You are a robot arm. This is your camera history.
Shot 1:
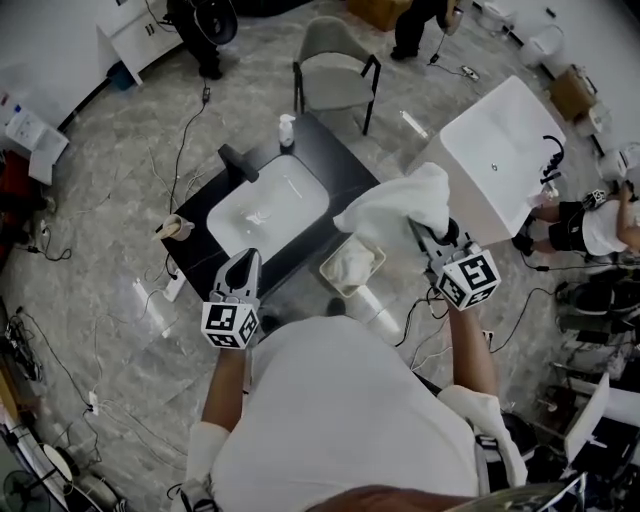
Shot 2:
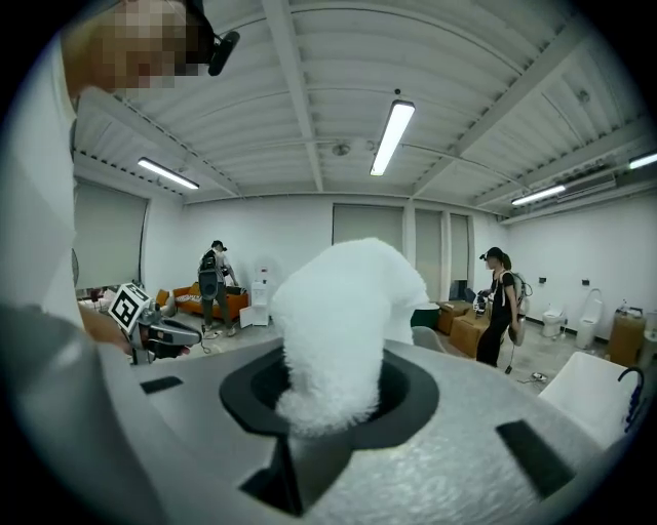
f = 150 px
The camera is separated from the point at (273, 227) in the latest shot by 3.2 metres.
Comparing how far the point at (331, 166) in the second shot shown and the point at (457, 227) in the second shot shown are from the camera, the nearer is the point at (331, 166) in the second shot shown.
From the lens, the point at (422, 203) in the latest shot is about 3.0 metres away.
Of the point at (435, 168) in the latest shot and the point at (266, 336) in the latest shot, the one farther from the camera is the point at (266, 336) in the latest shot.
